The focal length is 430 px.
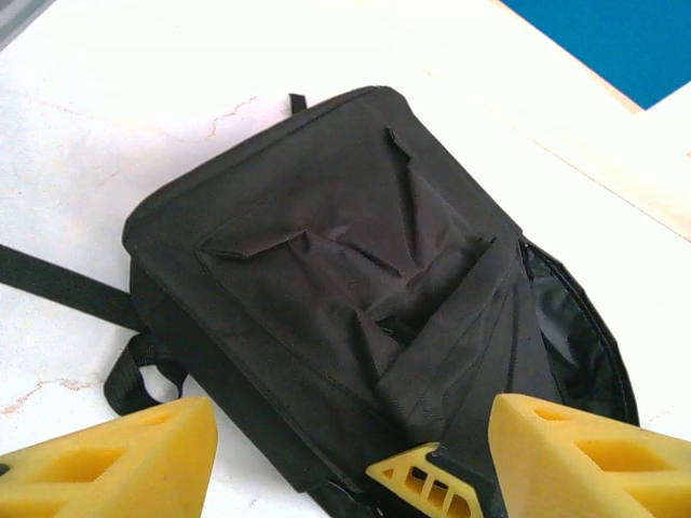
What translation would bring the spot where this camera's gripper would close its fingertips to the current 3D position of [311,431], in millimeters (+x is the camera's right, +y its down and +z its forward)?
(-22, 67, 152)

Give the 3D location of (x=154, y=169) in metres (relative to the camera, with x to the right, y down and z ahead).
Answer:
(-0.174, -0.079, 0.384)

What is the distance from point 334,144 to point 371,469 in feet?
0.791

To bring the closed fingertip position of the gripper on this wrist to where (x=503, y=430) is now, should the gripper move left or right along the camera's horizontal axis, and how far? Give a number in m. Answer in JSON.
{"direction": "right", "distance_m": 0.031}

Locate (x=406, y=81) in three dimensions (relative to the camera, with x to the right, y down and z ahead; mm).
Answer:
(88, -256, 619)

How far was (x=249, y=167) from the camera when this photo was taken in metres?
0.304

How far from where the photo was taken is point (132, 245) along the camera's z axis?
0.816 feet

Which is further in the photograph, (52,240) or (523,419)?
(52,240)

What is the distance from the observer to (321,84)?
20.96 inches

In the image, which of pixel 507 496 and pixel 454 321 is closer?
pixel 507 496

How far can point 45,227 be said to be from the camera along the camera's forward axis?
1.062 feet

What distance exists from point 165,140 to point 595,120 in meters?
0.678

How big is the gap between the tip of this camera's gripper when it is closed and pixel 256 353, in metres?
0.165

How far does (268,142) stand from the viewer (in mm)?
319

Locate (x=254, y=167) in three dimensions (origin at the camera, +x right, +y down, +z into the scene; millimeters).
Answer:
(-66, -64, 305)

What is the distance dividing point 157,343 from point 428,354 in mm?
198

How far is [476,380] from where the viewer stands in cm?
31.2

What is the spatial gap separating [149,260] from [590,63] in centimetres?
68.5

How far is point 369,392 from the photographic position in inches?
10.14

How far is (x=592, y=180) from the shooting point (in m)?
0.757

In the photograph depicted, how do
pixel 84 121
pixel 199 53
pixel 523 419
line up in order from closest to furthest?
1. pixel 523 419
2. pixel 84 121
3. pixel 199 53

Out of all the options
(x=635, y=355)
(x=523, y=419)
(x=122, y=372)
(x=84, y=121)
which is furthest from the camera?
(x=635, y=355)

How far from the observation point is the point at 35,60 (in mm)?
374

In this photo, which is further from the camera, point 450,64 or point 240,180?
point 450,64

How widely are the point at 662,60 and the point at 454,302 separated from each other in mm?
576

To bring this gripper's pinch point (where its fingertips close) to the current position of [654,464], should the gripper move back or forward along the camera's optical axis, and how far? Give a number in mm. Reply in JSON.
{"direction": "back", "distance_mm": 29}

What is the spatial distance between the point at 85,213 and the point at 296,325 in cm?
21.4
